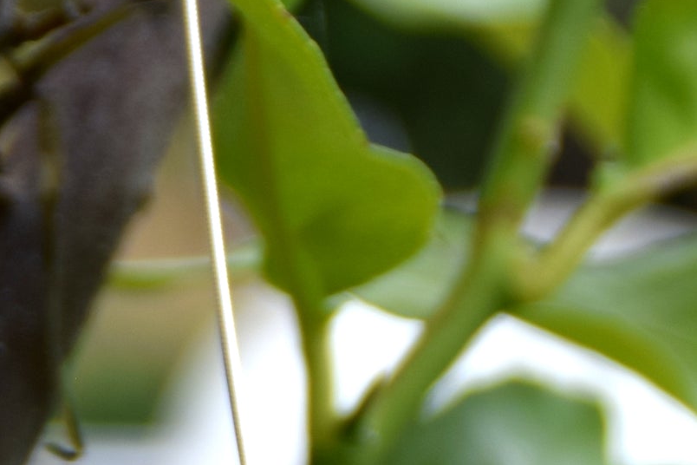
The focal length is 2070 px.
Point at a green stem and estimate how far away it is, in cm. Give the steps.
Position in the image: (318, 376)
Edges: (311, 305), (324, 448)
Size in pixels = √((324 - 311)² + (448 - 305)²) = 144 px
True size ≈ 1.7 cm
Depth = focal length × true size / size in pixels = 2070 × 1.7 / 144 = 24.4 cm
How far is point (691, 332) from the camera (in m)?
0.254
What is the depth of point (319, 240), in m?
0.230
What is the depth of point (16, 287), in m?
0.240
